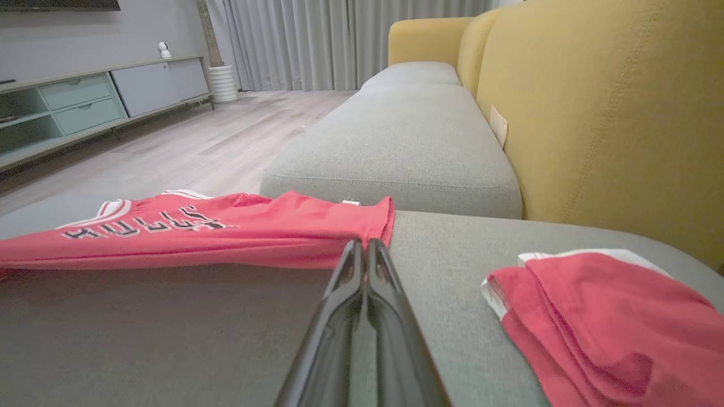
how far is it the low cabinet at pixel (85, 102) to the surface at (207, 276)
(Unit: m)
Approximately 2.303 m.

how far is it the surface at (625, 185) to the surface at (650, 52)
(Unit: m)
Approximately 0.169 m.

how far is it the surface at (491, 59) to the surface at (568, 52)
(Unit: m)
Approximately 0.747 m.

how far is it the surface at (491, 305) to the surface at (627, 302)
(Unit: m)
Approximately 0.085 m.

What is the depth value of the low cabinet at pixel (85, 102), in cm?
About 168.3 cm from the camera.

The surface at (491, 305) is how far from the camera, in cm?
Maybe 21.9 cm.

